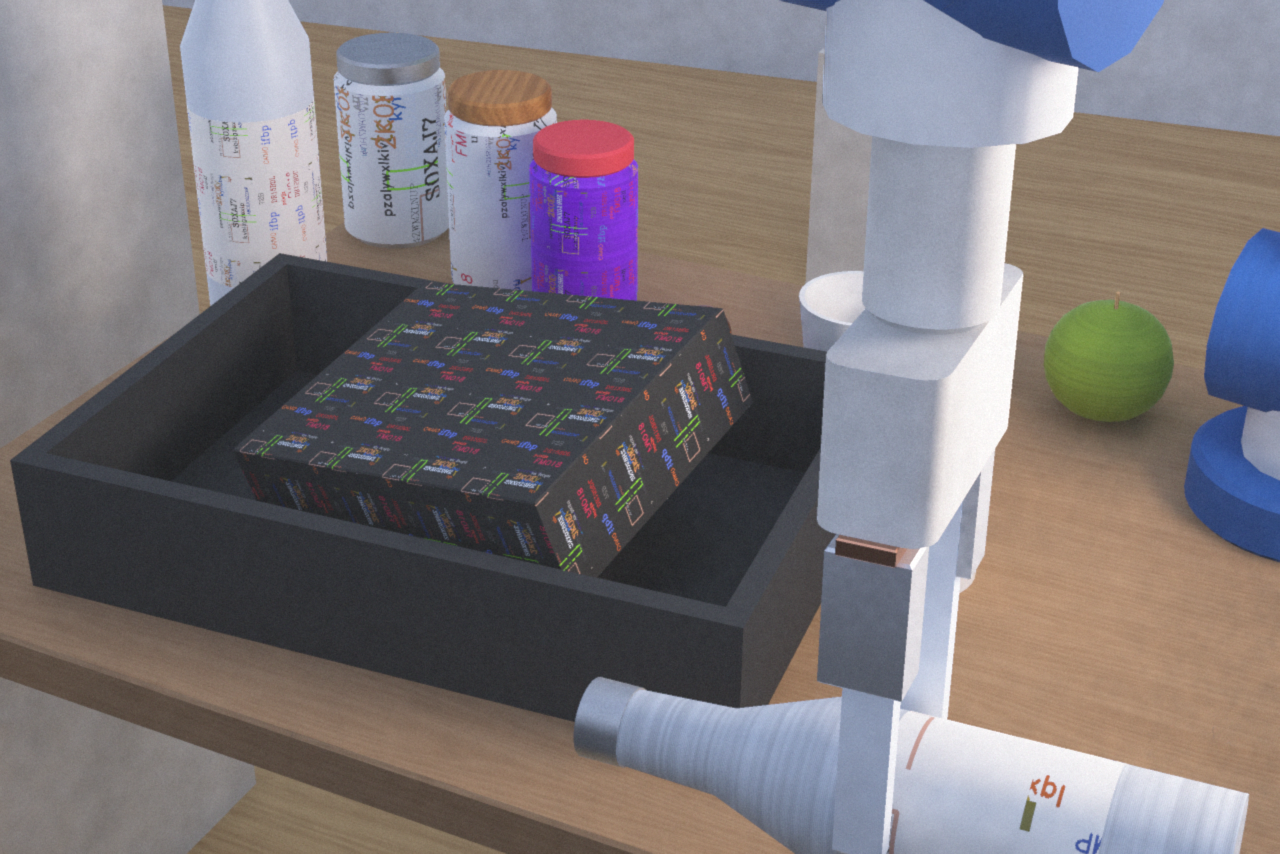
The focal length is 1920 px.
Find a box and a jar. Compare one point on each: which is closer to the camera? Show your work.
Box: at (507, 422), depth ≈ 92.6 cm
Jar: at (493, 174), depth ≈ 121.6 cm
Compare the depths: 92.6 < 121.6
Closer: box
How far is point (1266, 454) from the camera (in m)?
1.015
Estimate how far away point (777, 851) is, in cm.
81.7
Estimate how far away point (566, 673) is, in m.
0.877
